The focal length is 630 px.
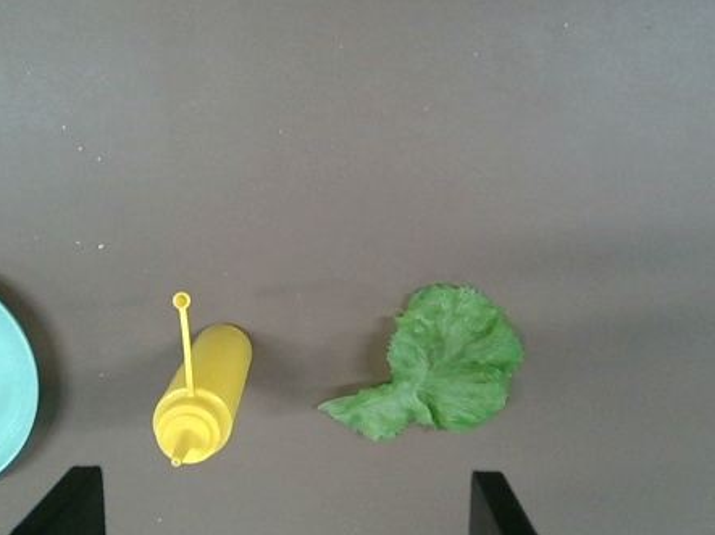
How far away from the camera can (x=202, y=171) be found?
0.481 m

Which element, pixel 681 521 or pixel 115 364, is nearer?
pixel 115 364

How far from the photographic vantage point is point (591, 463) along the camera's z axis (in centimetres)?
55.2

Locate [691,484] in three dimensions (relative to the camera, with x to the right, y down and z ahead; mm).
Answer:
(295, 192, 563)

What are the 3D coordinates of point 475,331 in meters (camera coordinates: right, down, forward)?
(0.095, 0.052, 0.513)

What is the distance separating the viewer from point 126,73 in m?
0.464

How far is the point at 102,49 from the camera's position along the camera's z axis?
1.506 ft

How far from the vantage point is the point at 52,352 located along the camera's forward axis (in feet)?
1.644

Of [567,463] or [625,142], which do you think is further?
[567,463]

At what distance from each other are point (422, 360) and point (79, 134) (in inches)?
12.65

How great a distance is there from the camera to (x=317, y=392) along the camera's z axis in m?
0.524

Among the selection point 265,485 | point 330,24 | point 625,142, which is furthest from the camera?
point 265,485

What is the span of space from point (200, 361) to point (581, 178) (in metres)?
0.326

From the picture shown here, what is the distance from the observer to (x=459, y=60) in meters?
0.479

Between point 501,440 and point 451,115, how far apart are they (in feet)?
0.913

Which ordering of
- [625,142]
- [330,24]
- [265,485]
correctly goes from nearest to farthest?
[330,24] < [625,142] < [265,485]

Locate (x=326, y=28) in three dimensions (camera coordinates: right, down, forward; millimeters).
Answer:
(-24, -181, 468)

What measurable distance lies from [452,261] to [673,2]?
0.262 metres

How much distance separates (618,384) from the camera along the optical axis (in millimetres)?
540

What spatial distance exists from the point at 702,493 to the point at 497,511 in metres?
0.539

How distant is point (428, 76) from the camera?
1.574 feet

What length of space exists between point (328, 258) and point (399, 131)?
0.377 ft

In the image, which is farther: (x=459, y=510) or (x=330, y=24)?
(x=459, y=510)
